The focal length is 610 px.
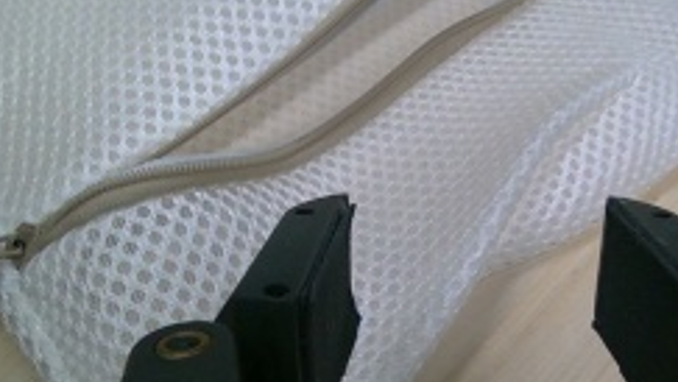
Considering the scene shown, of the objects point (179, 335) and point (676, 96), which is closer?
point (179, 335)

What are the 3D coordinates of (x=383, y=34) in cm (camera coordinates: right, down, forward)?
(1.3, -4.3, 17.3)

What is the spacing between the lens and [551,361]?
134mm

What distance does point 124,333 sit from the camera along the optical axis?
122 mm

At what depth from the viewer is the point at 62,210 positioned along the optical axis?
136 millimetres

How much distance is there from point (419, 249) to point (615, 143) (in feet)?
0.211

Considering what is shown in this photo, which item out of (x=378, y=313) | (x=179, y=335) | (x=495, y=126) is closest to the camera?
(x=179, y=335)

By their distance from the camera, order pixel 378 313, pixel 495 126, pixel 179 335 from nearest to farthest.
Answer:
pixel 179 335, pixel 378 313, pixel 495 126

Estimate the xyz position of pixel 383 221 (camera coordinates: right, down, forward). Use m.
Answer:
(0.011, 0.008, 0.148)

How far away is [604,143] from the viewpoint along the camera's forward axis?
6.11 inches

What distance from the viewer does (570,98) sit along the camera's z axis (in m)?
0.155

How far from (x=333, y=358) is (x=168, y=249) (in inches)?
2.14

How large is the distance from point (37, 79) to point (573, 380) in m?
0.148

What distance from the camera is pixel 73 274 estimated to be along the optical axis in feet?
0.420

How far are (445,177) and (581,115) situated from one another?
41 mm

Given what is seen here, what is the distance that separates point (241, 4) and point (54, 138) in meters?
0.054

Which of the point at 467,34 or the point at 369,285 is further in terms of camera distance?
the point at 467,34

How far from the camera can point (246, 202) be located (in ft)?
0.465

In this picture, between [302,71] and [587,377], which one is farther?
[302,71]

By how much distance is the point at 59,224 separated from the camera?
0.439ft

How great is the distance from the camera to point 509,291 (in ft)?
0.472

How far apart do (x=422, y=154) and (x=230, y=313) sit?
91 mm

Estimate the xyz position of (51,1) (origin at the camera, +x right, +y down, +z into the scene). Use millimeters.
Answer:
(-73, -49, 175)
